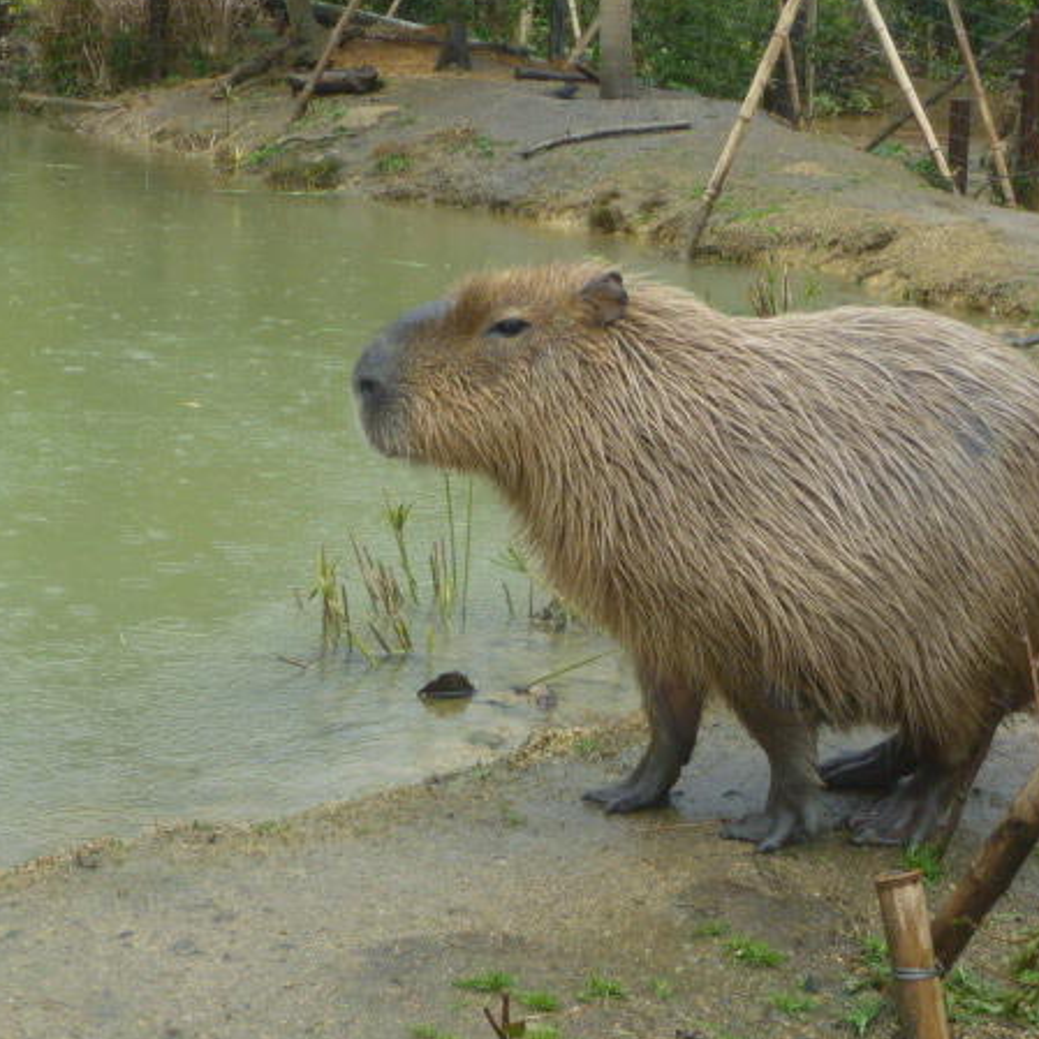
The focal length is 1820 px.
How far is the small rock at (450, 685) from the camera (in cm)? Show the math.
Edge pixels: (417, 691), (475, 687)
True span ≈ 18.1 cm
Span in the image = √((475 - 417)² + (691 - 687)²) = 58 px
Distance from the camera = focal length · true span / span in the image = 1820 · 18.1 / 58 = 568.0 cm
